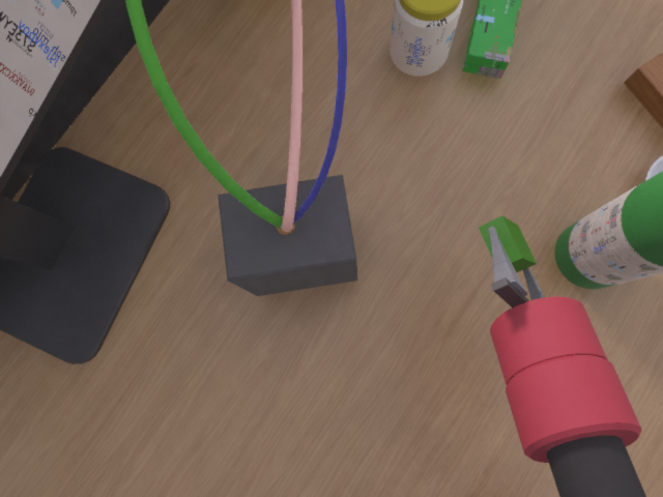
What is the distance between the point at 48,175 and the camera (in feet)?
2.021

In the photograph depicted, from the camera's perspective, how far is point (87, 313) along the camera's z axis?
58.2 cm

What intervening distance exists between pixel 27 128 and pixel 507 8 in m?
0.515

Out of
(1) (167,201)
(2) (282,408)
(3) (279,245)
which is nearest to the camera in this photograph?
(3) (279,245)

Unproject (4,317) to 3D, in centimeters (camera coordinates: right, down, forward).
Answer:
(-36.6, 7.7, 58.6)

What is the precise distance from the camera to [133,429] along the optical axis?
0.565m

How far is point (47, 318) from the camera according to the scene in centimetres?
58.3

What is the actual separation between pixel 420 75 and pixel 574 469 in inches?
18.02

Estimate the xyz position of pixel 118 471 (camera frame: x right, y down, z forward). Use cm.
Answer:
(-22.7, 23.8, 55.7)

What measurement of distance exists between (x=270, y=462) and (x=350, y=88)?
1.420 ft

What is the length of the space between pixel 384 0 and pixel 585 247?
1.258 ft

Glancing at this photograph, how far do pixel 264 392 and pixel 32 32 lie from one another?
1.308 feet

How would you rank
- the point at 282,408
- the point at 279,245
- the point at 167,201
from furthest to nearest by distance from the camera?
the point at 167,201 > the point at 282,408 > the point at 279,245

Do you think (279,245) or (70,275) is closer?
(279,245)

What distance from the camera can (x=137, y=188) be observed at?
607 mm

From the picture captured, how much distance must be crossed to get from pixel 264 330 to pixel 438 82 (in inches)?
13.97

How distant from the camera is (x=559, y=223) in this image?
22.92 inches

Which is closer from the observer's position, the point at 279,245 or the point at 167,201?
the point at 279,245

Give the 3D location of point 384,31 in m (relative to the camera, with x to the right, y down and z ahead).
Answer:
(0.065, -0.265, 0.639)

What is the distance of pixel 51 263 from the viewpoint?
58.8 cm

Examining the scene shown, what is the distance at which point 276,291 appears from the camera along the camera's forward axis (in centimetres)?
56.6

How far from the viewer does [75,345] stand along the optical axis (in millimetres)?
576
